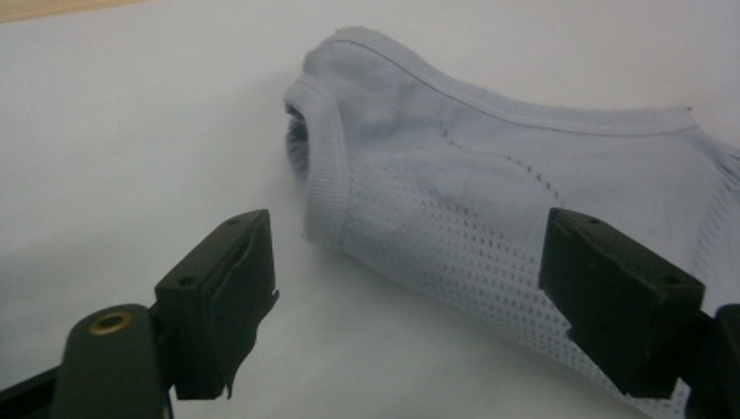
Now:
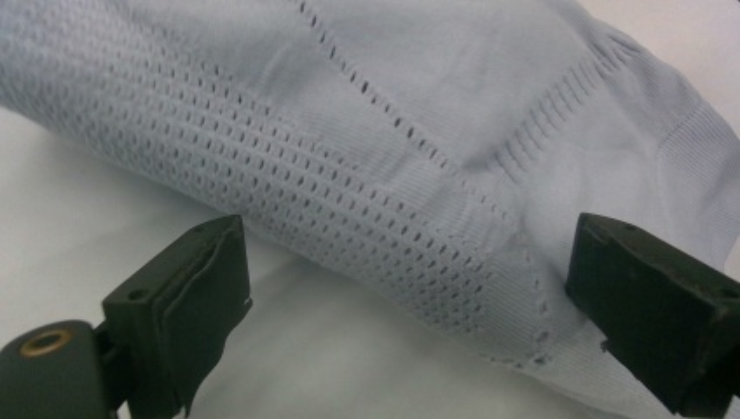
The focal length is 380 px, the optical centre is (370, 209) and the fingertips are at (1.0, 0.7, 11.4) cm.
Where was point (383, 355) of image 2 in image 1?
out of view
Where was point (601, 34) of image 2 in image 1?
[725, 155]
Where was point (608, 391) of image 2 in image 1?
out of view
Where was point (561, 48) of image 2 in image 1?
[705, 179]
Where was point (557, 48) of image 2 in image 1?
[703, 180]
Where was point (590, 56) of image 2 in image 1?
[721, 177]
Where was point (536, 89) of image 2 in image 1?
[698, 221]
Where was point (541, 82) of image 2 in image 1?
[700, 214]
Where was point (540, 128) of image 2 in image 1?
[704, 250]
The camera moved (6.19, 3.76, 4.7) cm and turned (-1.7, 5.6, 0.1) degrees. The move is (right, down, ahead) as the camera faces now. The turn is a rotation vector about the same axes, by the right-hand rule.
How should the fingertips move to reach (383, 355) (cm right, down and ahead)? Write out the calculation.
Match in image 1: out of view, so can't triangulate
Depth by eye: about 12.9 cm
Right of the camera = (x - centre x) * depth / focal length = (383 - 370) * 12.9 / 380 = 0.4 cm
Down from the camera = (y - centre y) * depth / focal length = (355 - 209) * 12.9 / 380 = 5.0 cm
Offset = (right, down, depth) - fingertips = (0.4, 5.0, 12.9) - (1.0, 0.7, 11.4) = (-0.6, 4.3, 1.5) cm
Would closing now pinch that exact spot? no
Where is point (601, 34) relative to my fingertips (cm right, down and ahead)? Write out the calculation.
Match in image 1: (725, 155)
Lens distortion: small
Without the rotation = (725, 155) rotated by (1.7, -5.6, -0.1) degrees = (662, 148)
Parallax in y = 148 - 34 = 114 px
Pixels from centre = 148 - 209 = -61 px
Depth = (focal length * move down - pixels from centre * move ahead) / parallax = (380 * 3.76 - (-61) * 4.7) / 114 = (1428.8 - (-286.7)) / 114 = 1715.5 / 114 = 15.0 cm
Right of the camera: about 9.2 cm
Down from the camera: about -7.1 cm
Offset = (right, down, depth) - fingertips = (9.2, -7.1, 15.0) - (1.0, 0.7, 11.4) = (8.2, -7.8, 3.6) cm
Would closing now pinch that exact spot? no
